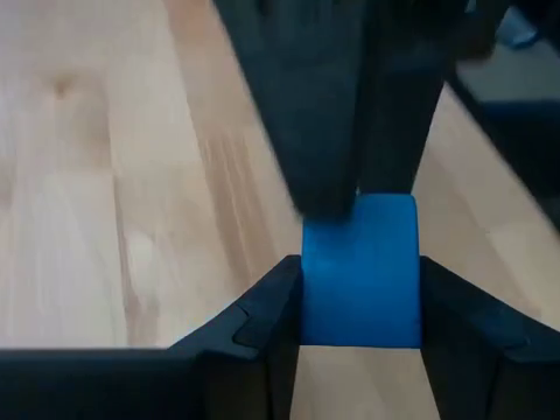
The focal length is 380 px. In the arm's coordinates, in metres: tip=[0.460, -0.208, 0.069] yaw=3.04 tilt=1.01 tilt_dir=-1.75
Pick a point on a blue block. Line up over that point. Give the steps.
Blue block: at (361, 271)
Going straight down, the gripper lands at: (355, 280)
Offset right in the picture ≈ -0.002 m
Offset up in the picture ≈ -0.006 m (measured in the arm's xy plane; from this camera angle, the point appears above the landing spot)
Picture right, in the arm's axes = (cos(yaw), sin(yaw)) = (cos(3.04), sin(3.04)) = (-0.995, 0.101)
Picture up, in the arm's axes = (-sin(yaw), cos(yaw)) = (-0.101, -0.995)
Move = offset right * picture right + offset up * picture up = -0.002 * (-0.995, 0.101) + (-0.006) * (-0.101, -0.995) = (0.003, 0.006) m
Goal = tip + move = (0.460, -0.208) + (0.003, 0.006) = (0.463, -0.202) m
Length of the move = sqrt(0.003^2 + 0.006^2) = 0.007 m
Lined up to begin with (within 0.02 m)? 0.007 < 0.02, so yes
